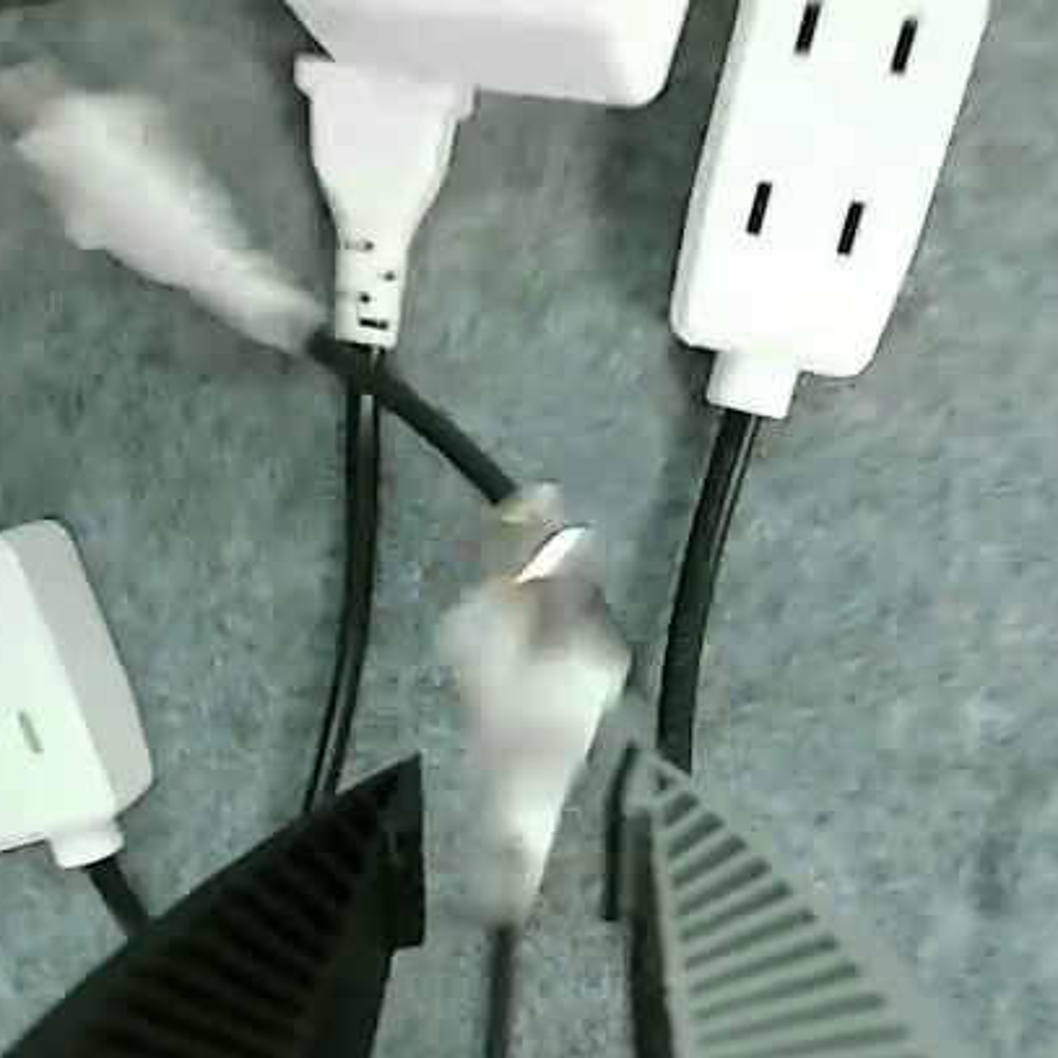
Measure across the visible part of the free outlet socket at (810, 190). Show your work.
Actual size ≈ 3.0 cm
Edges: (700, 157), (924, 224)
Size in the image = √((924 - 700)² + (224 - 157)²) = 234 px
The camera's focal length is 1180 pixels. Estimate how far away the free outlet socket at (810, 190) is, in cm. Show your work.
Distance from the camera = focal length · actual size / size in the image = 1180 · 3.0 / 234 = 15.1 cm
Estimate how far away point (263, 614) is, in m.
0.198
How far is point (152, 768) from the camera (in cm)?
20.3
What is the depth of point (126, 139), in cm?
17.2
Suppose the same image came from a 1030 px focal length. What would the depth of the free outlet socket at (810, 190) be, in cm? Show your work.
Distance from the camera = focal length · actual size / size in the image = 1030 · 3.0 / 234 = 13.2 cm
